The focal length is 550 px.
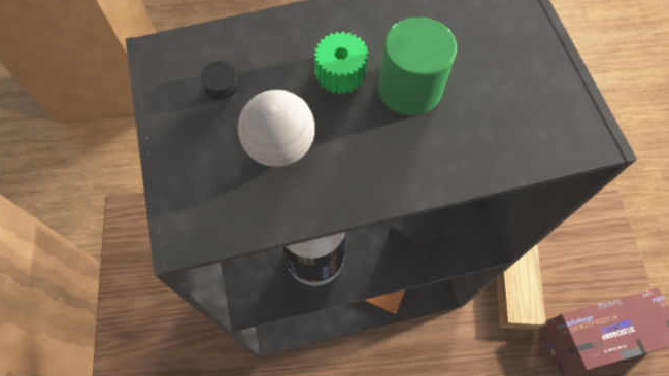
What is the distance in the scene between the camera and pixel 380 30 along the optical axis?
0.357 metres

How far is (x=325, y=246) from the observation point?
1.346 feet

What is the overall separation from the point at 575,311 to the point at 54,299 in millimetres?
808

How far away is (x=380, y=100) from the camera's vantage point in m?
0.337

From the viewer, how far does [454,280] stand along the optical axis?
2.391 feet

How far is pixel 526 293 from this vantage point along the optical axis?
707 millimetres

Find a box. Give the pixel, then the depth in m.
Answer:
[611, 332], 0.654 m

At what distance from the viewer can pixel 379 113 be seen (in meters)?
0.333

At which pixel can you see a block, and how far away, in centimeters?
[522, 294], 70.7 centimeters

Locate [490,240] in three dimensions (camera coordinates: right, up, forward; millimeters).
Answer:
(148, -50, 535)

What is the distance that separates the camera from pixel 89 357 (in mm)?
1045

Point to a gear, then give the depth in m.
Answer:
[340, 62], 0.324 m

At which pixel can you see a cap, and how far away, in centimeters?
[220, 79], 32.9 centimeters

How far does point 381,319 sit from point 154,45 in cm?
49.1

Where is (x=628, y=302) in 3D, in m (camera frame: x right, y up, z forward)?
(0.342, -0.133, 0.668)

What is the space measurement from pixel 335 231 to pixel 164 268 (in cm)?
9.6

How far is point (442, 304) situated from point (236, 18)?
50.2 cm

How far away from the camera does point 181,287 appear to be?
12.93 inches
